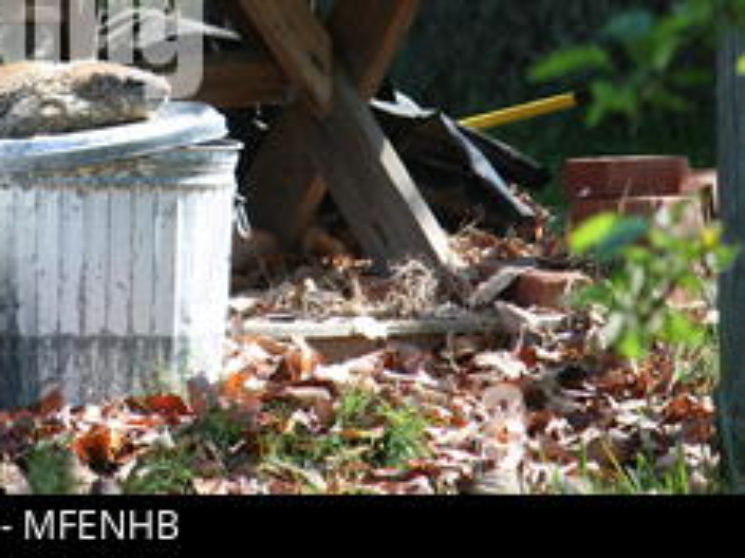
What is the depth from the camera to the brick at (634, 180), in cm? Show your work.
Edge pixels: (561, 175), (690, 175)
Physical size across the line of sight ~ 32.4 cm
Size in pixels = 690 - 561 = 129 px
Focal length ~ 4350 px
Depth = focal length * physical size / size in pixels = 4350 * 32.4 / 129 = 1092.6 cm
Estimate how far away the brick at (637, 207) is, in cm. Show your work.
Edge pixels: (568, 210), (703, 210)
Physical size across the line of sight ~ 32.4 cm
Size in pixels = 703 - 568 = 135 px
Depth = focal length * physical size / size in pixels = 4350 * 32.4 / 135 = 1044.0 cm
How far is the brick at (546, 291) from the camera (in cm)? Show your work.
Edge pixels: (512, 284), (577, 287)
Physical size across the line of sight ~ 14.7 cm
Size in pixels = sqrt((577 - 512)**2 + (287 - 284)**2) = 65 px
Depth = focal length * physical size / size in pixels = 4350 * 14.7 / 65 = 983.8 cm
